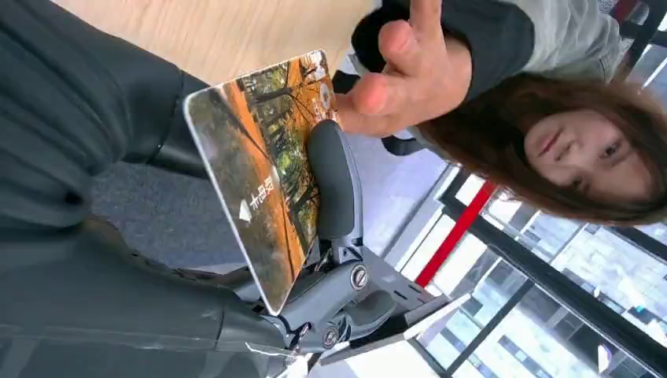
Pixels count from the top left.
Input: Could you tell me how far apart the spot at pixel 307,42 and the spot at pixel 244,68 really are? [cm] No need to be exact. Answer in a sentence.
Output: The distance is about 11 centimetres.
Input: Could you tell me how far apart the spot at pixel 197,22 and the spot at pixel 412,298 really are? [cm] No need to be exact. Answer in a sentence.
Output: The distance is about 87 centimetres.
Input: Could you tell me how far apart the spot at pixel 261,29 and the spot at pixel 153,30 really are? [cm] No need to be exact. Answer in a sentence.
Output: The distance is about 13 centimetres.
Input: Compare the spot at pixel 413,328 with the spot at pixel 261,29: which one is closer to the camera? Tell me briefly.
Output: The spot at pixel 261,29, it seems.
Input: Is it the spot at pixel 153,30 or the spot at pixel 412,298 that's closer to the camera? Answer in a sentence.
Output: The closer one is the spot at pixel 153,30.
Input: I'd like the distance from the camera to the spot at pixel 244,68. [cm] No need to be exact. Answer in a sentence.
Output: It's roughly 45 centimetres from the lens.
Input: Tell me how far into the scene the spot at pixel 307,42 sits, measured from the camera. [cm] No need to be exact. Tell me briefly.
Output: 49 centimetres.
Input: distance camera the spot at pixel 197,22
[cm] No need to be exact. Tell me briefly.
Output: Roughly 38 centimetres from the viewpoint.
